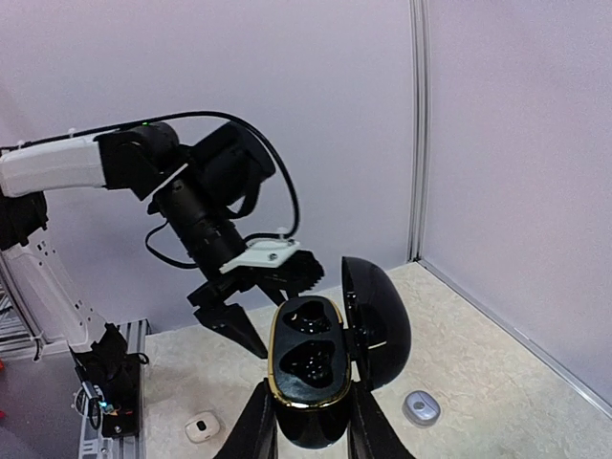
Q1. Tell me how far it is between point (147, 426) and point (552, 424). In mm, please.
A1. Around 667 mm, point to point.

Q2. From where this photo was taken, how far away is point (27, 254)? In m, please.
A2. It's roughly 0.326 m from the lens.

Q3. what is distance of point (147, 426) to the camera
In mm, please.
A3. It's roughly 431 mm from the lens.

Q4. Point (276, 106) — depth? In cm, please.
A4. 61.7 cm or so.

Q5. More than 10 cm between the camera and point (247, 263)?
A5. Yes.

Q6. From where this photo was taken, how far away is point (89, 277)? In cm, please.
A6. Looks like 60.6 cm.

